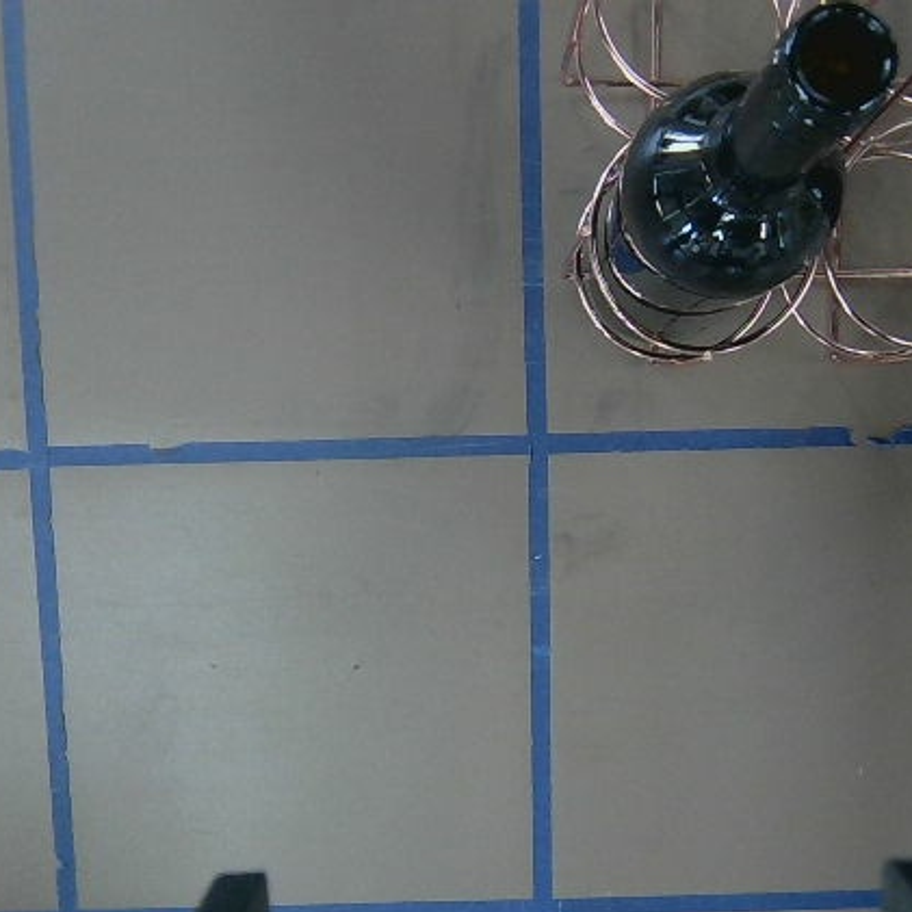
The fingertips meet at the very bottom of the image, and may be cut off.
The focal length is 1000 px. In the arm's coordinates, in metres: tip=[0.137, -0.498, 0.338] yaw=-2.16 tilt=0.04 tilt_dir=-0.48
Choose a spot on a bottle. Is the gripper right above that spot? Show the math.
Bottle: pixel (728, 196)
Going straight down, the gripper lands at: (524, 600)
Error right in the image ≈ 0.059 m
Error up in the image ≈ 0.146 m
Image right, in the arm's axes = (cos(yaw), sin(yaw)) = (cos(-2.16), sin(-2.16)) = (-0.556, -0.831)
Image up, in the arm's axes = (-sin(yaw), cos(yaw)) = (0.831, -0.556)
Move = error right * image right + error up * image up = 0.059 * (-0.556, -0.831) + 0.146 * (0.831, -0.556) = (0.089, -0.130) m
New position = tip + move = (0.137, -0.498) + (0.089, -0.130) = (0.226, -0.628) m
Distance to move = sqrt(0.089^2 + (-0.130)^2) = 0.158 m
Lined up (within 0.02 m)? 0.158 >= 0.02, so no
